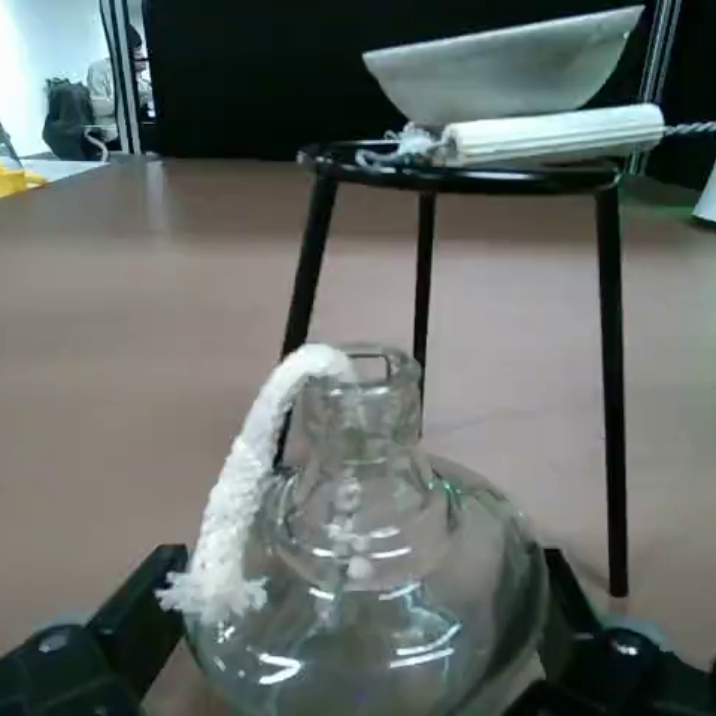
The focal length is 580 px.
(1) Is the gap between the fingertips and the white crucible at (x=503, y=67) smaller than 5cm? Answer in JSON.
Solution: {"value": false}
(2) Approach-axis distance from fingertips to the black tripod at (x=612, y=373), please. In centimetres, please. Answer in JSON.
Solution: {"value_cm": 0.8}
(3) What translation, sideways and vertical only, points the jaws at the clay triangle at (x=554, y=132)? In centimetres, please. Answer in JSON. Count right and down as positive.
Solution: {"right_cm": 4.4, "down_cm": -10.6}
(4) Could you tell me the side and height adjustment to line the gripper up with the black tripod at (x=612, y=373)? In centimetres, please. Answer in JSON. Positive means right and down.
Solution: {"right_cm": 6.8, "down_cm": -4.8}
